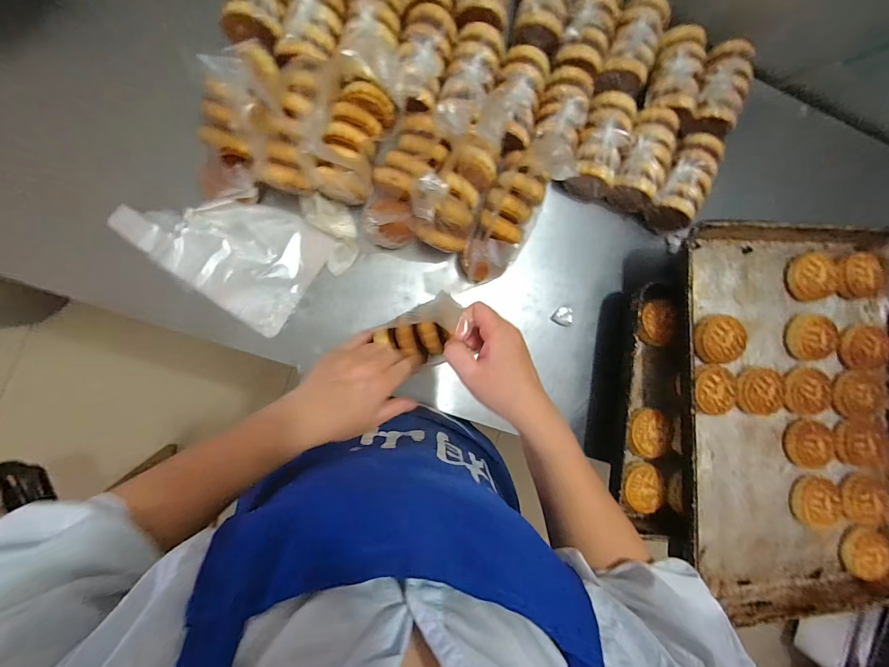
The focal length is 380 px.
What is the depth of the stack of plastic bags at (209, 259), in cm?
56.8
